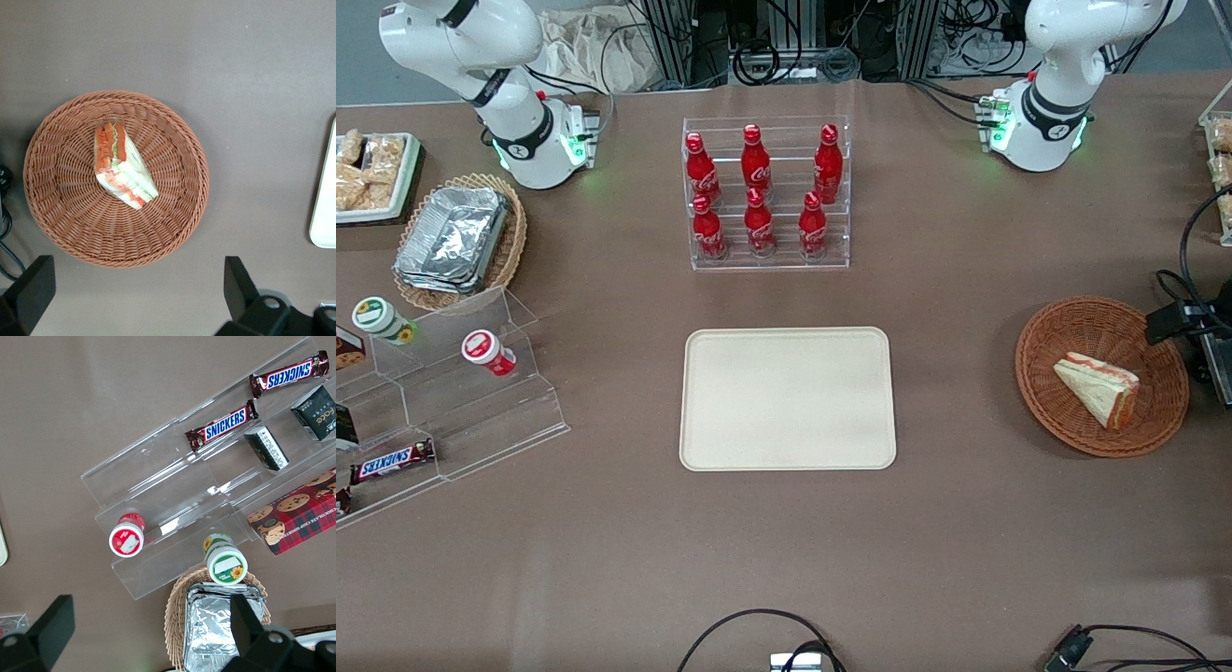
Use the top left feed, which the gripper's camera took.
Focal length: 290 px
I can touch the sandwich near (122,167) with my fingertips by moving 4.0 centimetres to the left, 1.7 centimetres up and 21.5 centimetres forward.
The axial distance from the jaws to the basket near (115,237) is 34.2 centimetres.
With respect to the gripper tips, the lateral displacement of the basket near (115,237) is 7.2 centimetres to the left.
